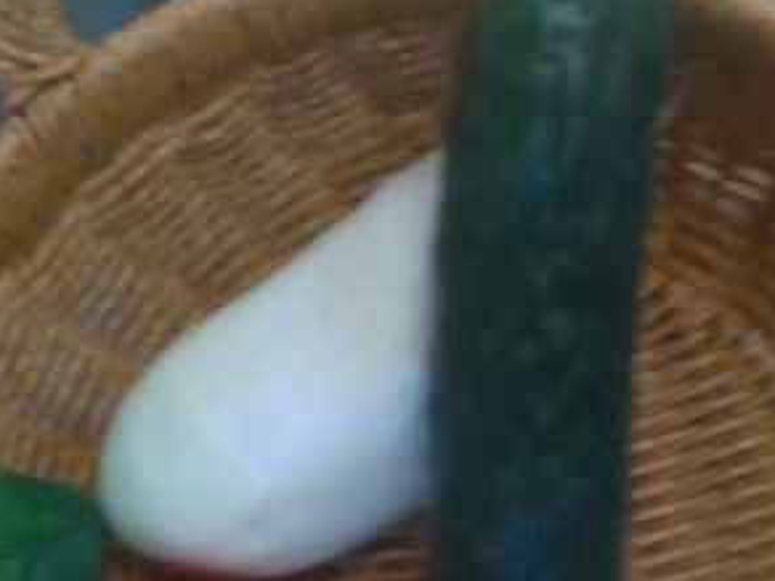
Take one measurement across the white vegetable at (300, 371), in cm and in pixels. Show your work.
Real span ≈ 5.7 cm
Opposite edges: (241, 294), (409, 513)
Apparent span = √((409 - 241)² + (513 - 294)²) = 276 px
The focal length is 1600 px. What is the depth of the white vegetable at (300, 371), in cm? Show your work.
Distance = focal length × real span / apparent span = 1600 × 5.7 / 276 = 33.0 cm
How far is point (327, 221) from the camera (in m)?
0.373
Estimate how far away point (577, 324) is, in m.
0.264
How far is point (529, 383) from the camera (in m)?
0.265
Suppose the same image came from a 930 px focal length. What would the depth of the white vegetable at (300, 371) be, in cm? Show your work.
Distance = focal length × real span / apparent span = 930 × 5.7 / 276 = 19.2 cm
